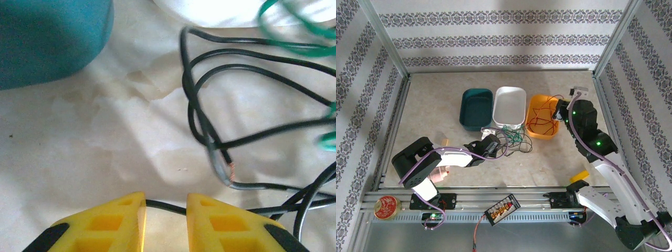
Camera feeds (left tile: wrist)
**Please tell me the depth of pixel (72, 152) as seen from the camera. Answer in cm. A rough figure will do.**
Its depth is about 10 centimetres.

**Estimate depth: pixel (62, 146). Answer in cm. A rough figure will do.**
That's 10 centimetres.

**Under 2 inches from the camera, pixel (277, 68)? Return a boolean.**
False

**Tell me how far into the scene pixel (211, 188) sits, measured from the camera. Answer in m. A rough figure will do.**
Pixel (211, 188) sits about 0.10 metres away.

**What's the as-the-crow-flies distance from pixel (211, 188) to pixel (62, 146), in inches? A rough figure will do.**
~3 inches

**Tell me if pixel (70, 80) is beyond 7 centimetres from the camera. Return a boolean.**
True

